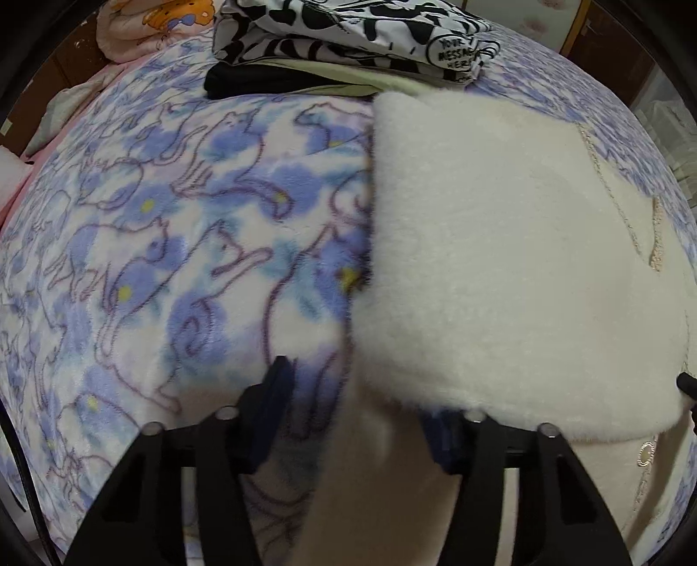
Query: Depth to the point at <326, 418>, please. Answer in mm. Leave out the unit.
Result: 117
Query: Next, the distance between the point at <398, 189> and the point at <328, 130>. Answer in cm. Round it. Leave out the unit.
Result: 9
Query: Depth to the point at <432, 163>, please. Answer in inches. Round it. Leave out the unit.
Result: 5
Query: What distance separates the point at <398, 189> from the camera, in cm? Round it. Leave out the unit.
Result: 12
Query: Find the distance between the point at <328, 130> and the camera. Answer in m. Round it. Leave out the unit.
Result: 0.17
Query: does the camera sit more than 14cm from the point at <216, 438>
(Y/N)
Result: N
